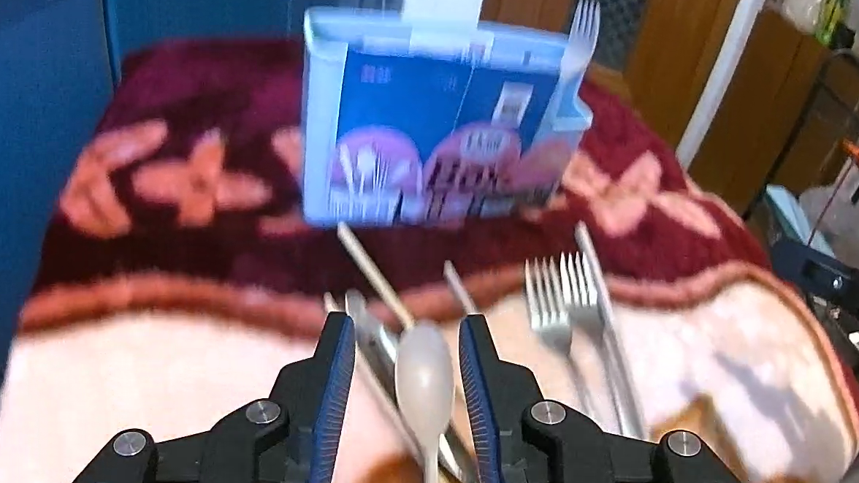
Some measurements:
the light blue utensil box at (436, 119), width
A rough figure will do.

That'd be about 5 inches.

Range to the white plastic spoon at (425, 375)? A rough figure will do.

Its depth is about 8 inches.

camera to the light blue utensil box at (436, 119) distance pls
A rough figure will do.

Close to 9 inches.

